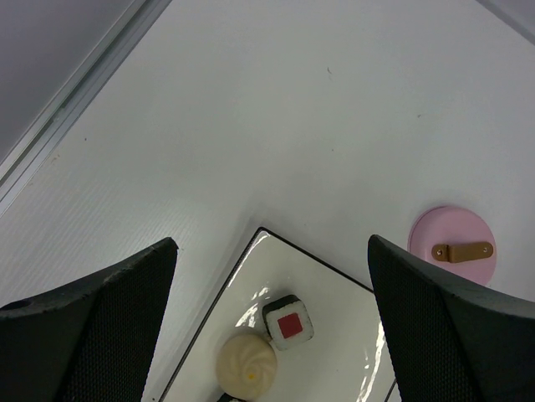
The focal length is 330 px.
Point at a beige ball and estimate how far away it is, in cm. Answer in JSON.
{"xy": [246, 366], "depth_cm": 29.9}
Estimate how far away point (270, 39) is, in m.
0.387
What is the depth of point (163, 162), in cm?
34.6
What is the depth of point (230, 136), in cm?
36.4
